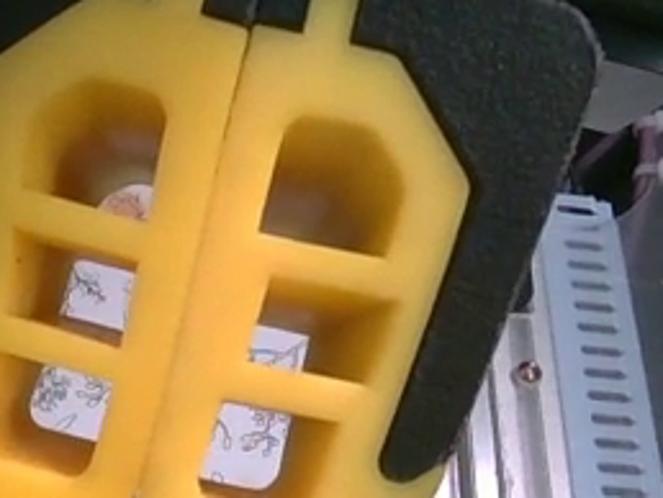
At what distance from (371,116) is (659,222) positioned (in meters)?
0.447

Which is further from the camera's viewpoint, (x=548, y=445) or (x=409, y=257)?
(x=548, y=445)

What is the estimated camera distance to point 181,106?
0.078 m

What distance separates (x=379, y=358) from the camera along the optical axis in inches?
3.32

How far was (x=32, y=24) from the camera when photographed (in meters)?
0.077

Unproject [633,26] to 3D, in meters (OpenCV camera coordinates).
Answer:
(0.033, -0.024, 0.121)

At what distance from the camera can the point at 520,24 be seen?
7.9 centimetres

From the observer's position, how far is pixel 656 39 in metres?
0.122

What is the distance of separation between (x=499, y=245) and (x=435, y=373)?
0.012m

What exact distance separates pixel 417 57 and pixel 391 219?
0.013 metres

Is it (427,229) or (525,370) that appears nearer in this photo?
(427,229)

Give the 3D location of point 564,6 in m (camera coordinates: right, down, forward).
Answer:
(0.016, -0.017, 0.079)

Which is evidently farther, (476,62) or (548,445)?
(548,445)

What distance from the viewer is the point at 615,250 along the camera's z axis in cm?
48.6

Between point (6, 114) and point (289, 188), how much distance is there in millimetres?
26

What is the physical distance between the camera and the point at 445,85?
0.260 feet

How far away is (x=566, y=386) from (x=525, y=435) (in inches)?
1.25

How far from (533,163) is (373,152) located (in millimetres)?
12

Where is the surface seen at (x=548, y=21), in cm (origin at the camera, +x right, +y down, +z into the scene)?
(1.5, -1.6, 7.9)

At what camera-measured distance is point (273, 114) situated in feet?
0.260

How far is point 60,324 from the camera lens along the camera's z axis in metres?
0.085
